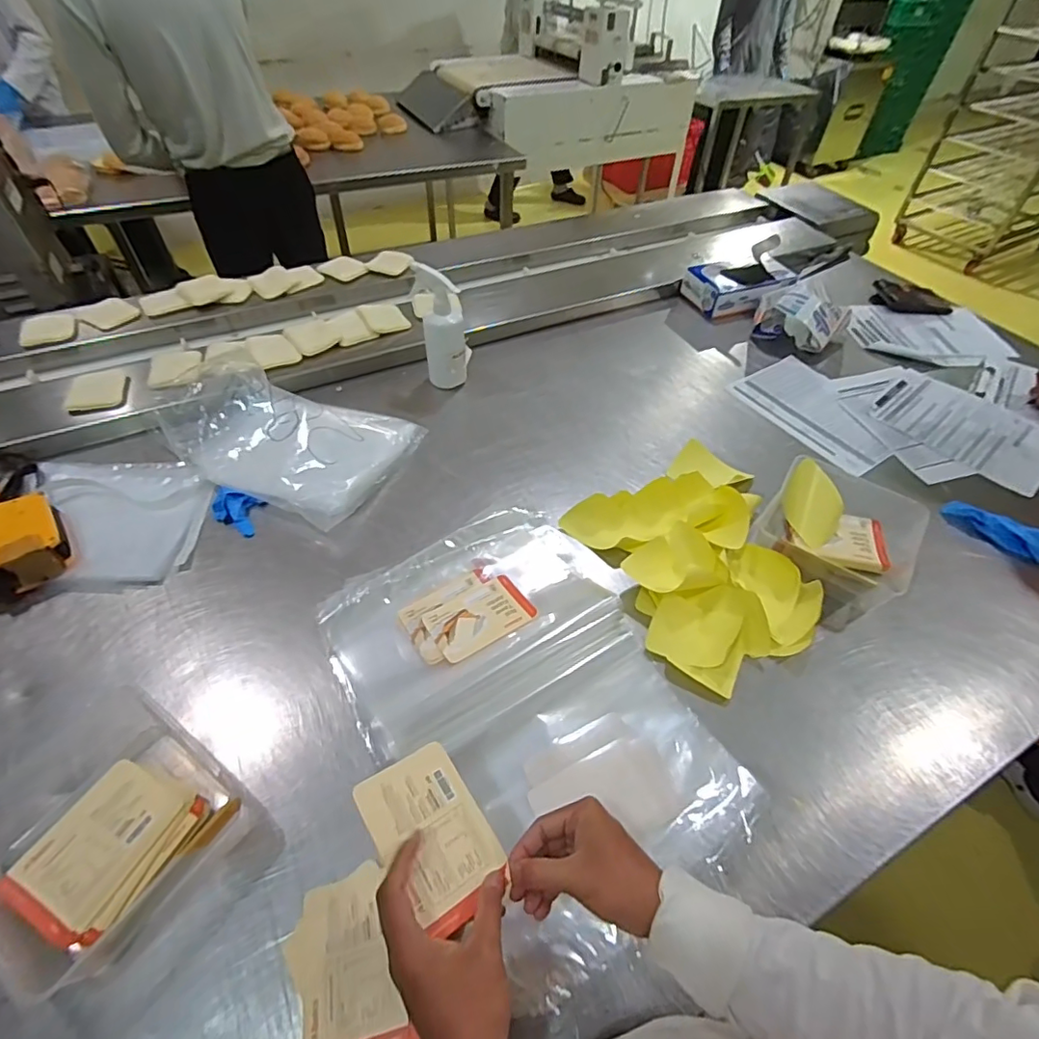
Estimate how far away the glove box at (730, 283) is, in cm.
125.7
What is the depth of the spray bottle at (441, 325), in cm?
98.0
